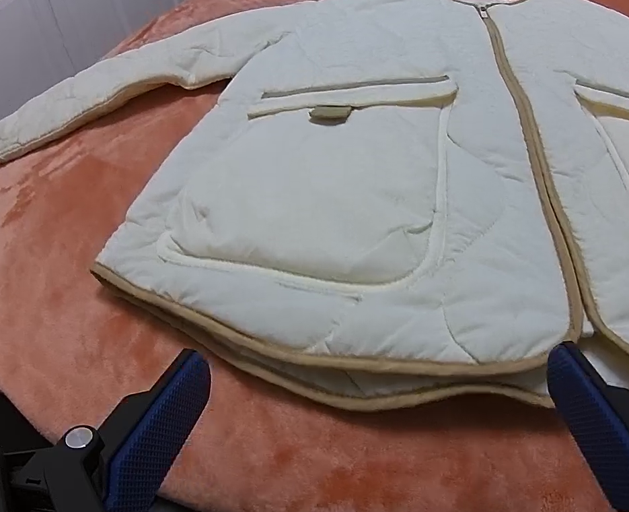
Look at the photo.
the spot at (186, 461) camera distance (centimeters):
17.3
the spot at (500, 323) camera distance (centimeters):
15.4
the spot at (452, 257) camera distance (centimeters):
18.3
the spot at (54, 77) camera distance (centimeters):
106.4
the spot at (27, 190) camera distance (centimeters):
36.1
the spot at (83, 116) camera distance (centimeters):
42.3
